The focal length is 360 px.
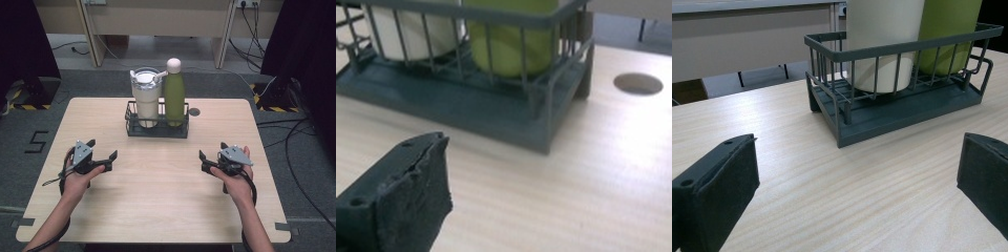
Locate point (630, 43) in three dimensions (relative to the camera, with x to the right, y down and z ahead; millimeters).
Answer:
(761, -498, 2082)

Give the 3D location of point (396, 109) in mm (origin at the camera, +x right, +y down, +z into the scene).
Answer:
(-95, -15, 336)

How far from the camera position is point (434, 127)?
1.019 ft

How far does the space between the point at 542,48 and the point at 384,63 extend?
6.97 inches

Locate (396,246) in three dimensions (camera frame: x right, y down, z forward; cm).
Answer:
(-2.1, 2.4, 7.5)

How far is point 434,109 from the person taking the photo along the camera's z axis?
31.0cm

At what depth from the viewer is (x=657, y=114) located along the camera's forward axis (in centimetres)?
30.3

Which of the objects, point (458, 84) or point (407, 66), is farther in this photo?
point (407, 66)

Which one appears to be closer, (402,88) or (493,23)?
(493,23)

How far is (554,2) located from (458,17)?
0.068m

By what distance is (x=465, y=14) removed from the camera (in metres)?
0.242

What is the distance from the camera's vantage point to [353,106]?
34.9 centimetres

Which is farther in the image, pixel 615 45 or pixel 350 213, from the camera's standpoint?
pixel 615 45

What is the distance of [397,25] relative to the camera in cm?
28.9

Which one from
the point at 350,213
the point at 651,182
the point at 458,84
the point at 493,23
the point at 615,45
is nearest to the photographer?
the point at 350,213

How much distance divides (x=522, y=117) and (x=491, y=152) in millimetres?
36

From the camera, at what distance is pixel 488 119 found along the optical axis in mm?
287

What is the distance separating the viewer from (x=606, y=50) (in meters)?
0.428

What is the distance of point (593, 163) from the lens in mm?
256

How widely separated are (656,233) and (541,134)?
10.6cm

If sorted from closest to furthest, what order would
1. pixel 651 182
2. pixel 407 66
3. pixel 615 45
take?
pixel 651 182, pixel 407 66, pixel 615 45

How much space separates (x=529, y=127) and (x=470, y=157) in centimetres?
4.9

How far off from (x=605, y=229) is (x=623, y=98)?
16.2cm
